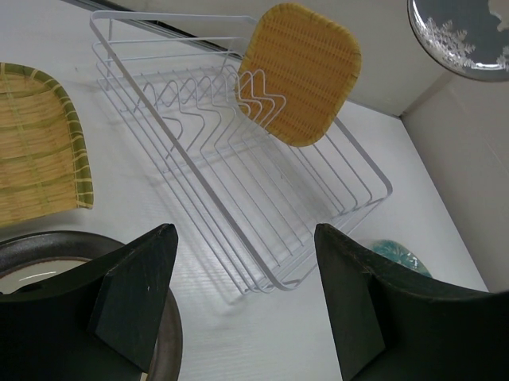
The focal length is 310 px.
From the camera's view, is the dark grey plate located at (21,252) positioned to the right of the gripper? Answer in JSON.
Answer: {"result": false}
Euclidean distance to the gripper's fingertips: which is larger, that of the yellow ribbed plate located at (44,168) or that of the rack located at (255,194)? Name the object. Answer in JSON.
Answer: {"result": "rack"}
Would the gripper fingertips overshoot the dark grey plate located at (21,252) given a forward move of 90 mm? Answer in JSON.
Answer: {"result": true}
Which vertical direction in the image is the yellow ribbed plate located at (44,168) from the dark grey plate located at (21,252)? Answer up or down. Answer in JSON.
Answer: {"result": "up"}
